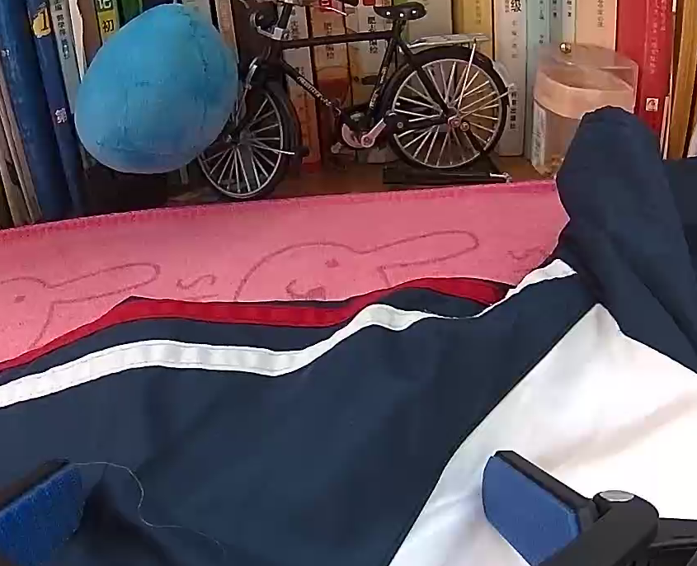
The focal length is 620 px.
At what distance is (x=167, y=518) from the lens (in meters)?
0.13

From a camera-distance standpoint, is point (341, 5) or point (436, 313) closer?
point (436, 313)

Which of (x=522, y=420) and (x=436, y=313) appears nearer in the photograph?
(x=522, y=420)

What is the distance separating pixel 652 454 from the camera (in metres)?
0.14

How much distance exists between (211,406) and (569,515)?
9.9 centimetres

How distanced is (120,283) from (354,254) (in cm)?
9.7

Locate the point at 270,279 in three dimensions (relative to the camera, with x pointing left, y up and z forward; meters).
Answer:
(0.030, 0.002, 0.240)

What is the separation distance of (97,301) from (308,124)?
13.9cm

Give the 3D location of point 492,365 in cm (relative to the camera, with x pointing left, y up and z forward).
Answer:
(-4.0, -2.3, 16.9)

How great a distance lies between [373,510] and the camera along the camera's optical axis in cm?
13.7

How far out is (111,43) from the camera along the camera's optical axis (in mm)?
233

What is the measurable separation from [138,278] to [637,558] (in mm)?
215

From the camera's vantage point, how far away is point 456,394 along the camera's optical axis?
16.2 centimetres

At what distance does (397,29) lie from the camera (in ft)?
0.92

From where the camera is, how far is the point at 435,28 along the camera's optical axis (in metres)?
0.30

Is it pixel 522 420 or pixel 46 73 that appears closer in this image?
pixel 522 420

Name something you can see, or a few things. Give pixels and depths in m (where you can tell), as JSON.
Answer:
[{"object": "pink mat", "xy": [124, 286]}, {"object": "jar", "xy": [581, 105]}, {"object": "model bicycle", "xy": [363, 96], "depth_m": 0.300}, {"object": "blue plush ball", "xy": [157, 96], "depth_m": 0.234}]

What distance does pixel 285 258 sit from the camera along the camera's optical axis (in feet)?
0.82
